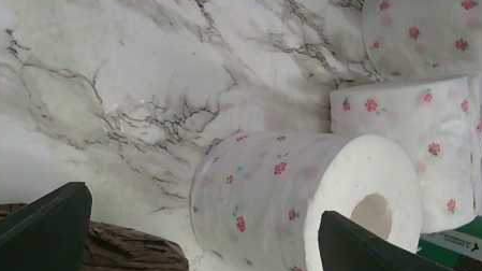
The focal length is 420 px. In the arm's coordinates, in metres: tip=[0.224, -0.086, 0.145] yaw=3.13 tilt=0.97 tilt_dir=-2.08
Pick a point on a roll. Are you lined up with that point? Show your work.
Roll: at (263, 189)
Spot straight below the gripper: (79, 188)
Error right in the image ≈ 0.084 m
Error up in the image ≈ 0.000 m
Image right, in the arm's axes = (cos(yaw), sin(yaw)) = (cos(3.13), sin(3.13)) = (-1.000, 0.012)
Image up, in the arm's axes = (-sin(yaw), cos(yaw)) = (-0.012, -1.000)
Move = error right · image right + error up · image up = 0.084 · (-1.000, 0.012) + 0.000 · (-0.012, -1.000) = (-0.084, 0.001) m
New position = tip + move = (0.224, -0.086) + (-0.084, 0.001) = (0.140, -0.085) m
Distance to move = √((-0.084)² + 0.001²) = 0.084 m
Lined up (within 0.02 m)? 0.084 ≥ 0.02, so no
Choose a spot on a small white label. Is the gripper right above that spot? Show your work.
Small white label: at (471, 246)
Spot straight below the gripper: (79, 188)
Error right in the image ≈ 0.326 m
Error up in the image ≈ -0.066 m
Image right, in the arm's axes = (cos(yaw), sin(yaw)) = (cos(3.13), sin(3.13)) = (-1.000, 0.012)
Image up, in the arm's axes = (-sin(yaw), cos(yaw)) = (-0.012, -1.000)
Move = error right · image right + error up · image up = 0.326 · (-1.000, 0.012) + (-0.066) · (-0.012, -1.000) = (-0.325, 0.070) m
New position = tip + move = (0.224, -0.086) + (-0.325, 0.070) = (-0.101, -0.016) m
Distance to move = √((-0.325)² + 0.070²) = 0.332 m
Lined up (within 0.02 m)? 0.332 ≥ 0.02, so no
